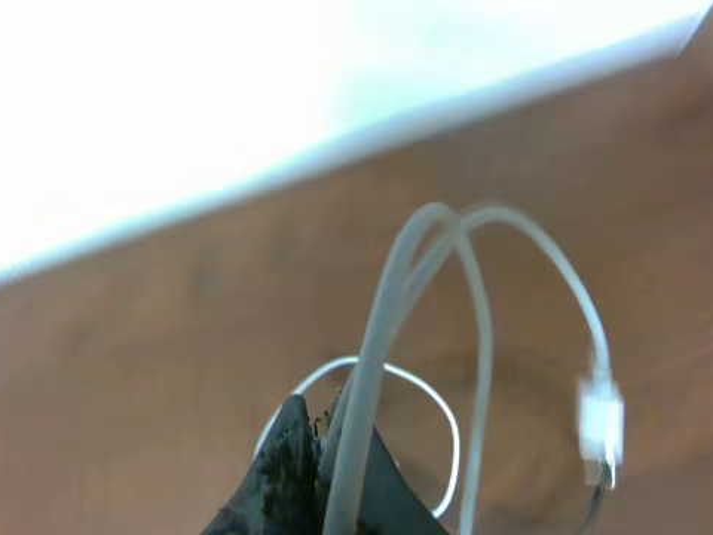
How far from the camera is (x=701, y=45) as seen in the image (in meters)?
0.467

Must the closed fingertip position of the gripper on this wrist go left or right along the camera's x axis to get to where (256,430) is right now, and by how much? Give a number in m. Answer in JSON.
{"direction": "left", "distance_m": 0.076}

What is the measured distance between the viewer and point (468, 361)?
15.85 inches

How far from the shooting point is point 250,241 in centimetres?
44.7

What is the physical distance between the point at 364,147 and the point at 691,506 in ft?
1.247

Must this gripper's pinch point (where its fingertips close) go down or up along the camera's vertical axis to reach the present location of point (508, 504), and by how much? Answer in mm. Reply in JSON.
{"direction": "down", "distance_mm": 143}

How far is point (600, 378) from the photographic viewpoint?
1.286ft

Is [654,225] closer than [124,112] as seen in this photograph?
No

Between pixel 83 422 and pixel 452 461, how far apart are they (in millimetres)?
319

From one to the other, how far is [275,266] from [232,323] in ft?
0.210

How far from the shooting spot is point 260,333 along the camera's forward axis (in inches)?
16.61

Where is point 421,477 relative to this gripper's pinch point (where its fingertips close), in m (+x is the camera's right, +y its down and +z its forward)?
(0.058, 0.129, 0.286)

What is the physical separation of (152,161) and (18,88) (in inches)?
5.42

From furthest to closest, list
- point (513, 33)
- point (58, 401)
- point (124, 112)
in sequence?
point (513, 33) → point (58, 401) → point (124, 112)

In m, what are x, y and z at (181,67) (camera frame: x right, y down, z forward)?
(-0.137, -0.157, 0.367)

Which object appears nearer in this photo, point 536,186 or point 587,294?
point 587,294

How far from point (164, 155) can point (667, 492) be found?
1.647ft

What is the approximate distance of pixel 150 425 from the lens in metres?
0.406

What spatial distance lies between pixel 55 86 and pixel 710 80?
0.554 m

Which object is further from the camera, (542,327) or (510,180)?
(510,180)

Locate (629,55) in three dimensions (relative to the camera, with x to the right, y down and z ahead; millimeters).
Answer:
(253, -198, 470)

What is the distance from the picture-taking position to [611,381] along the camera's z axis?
39.1 centimetres

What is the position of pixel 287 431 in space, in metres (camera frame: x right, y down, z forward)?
(-0.011, 0.026, 0.077)

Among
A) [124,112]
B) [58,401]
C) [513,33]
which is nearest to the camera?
[124,112]

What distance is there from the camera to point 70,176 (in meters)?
0.436

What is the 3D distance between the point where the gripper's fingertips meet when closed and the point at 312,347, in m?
0.324

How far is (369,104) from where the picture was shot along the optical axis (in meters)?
0.476
